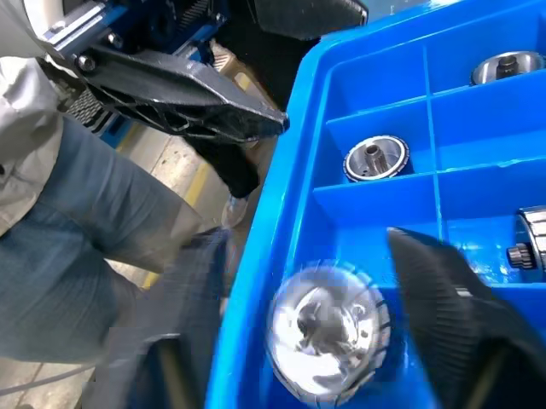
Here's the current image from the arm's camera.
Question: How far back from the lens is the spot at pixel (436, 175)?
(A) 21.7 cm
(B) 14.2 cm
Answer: B

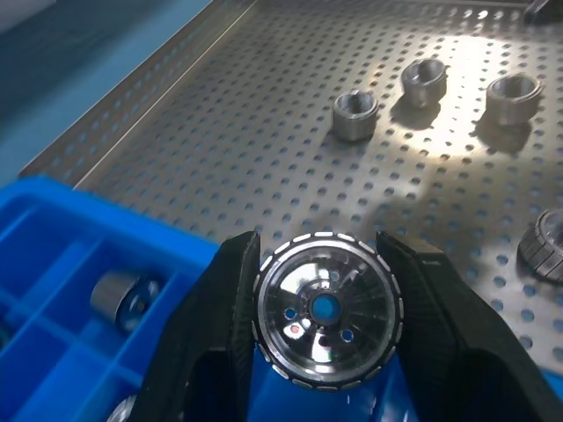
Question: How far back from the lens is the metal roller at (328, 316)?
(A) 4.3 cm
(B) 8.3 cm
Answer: B

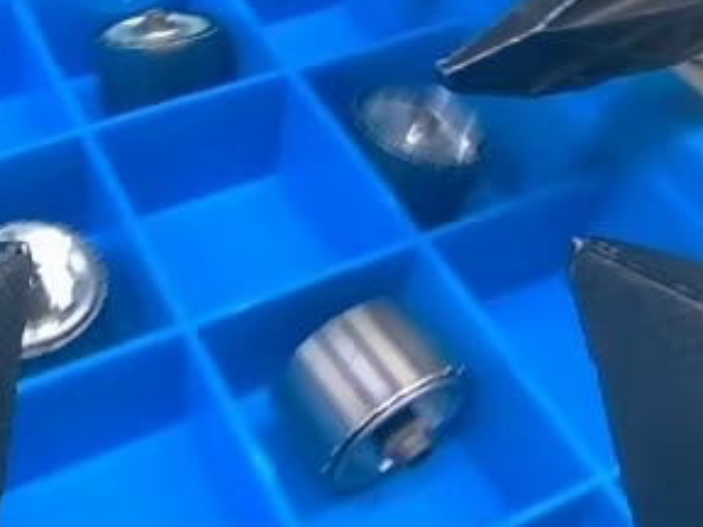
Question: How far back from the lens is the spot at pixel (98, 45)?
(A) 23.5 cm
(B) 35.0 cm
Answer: A

